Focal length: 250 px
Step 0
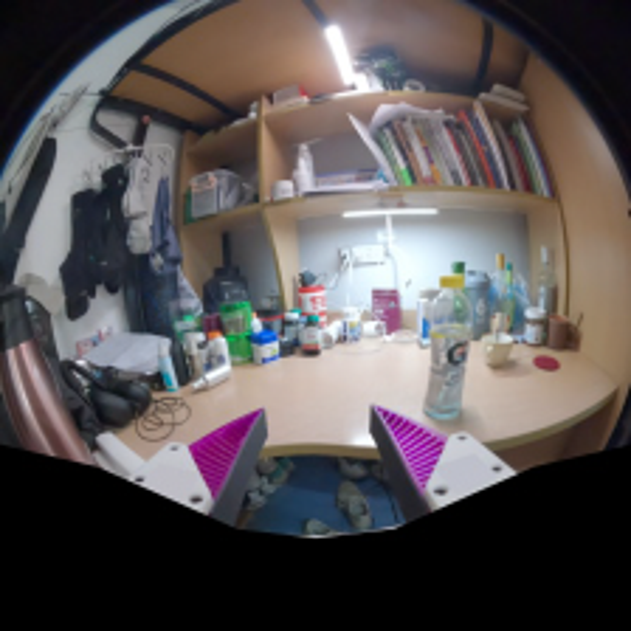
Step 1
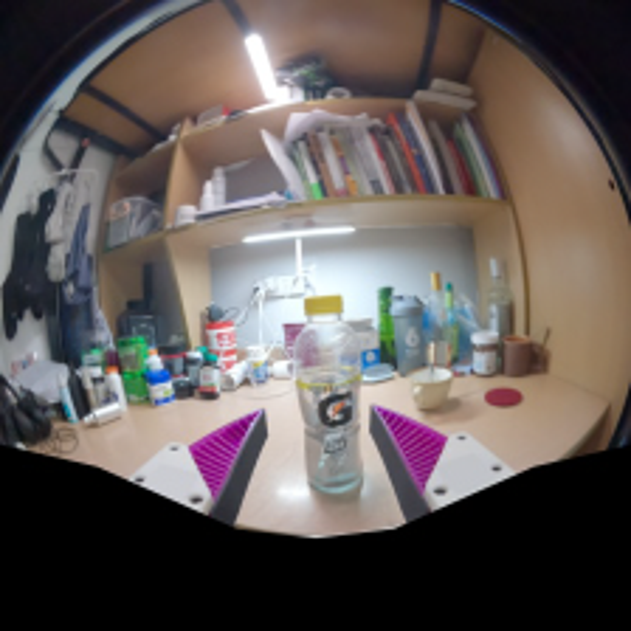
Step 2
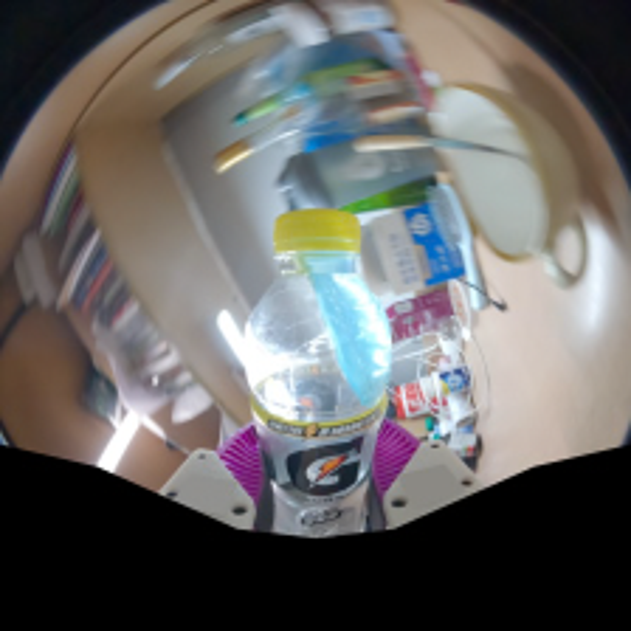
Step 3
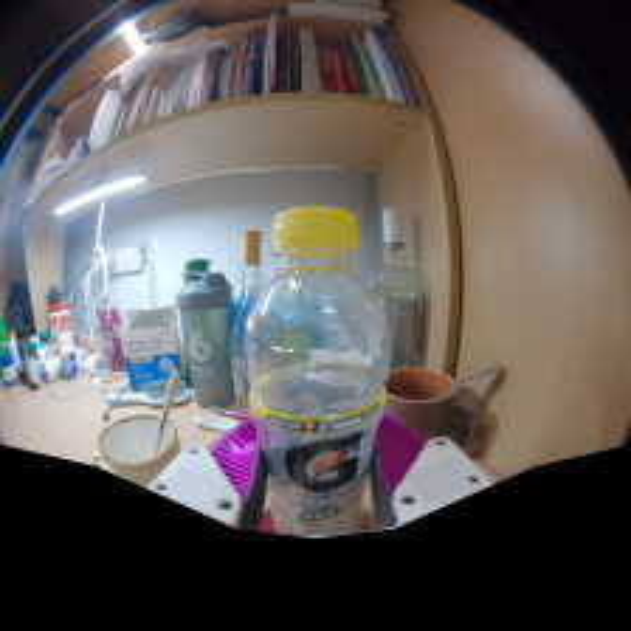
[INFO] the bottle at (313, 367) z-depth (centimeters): 8
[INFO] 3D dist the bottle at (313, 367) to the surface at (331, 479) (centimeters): 6
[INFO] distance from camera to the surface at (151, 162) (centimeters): 32
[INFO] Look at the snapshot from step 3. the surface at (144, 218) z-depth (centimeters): 58
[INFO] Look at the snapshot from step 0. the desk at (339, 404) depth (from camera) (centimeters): 44
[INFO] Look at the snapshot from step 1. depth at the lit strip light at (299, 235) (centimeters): 66
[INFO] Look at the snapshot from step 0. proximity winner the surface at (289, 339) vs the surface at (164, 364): surface at (164, 364)
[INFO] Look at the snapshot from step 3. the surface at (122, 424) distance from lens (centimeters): 19
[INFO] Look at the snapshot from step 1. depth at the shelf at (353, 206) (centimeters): 57
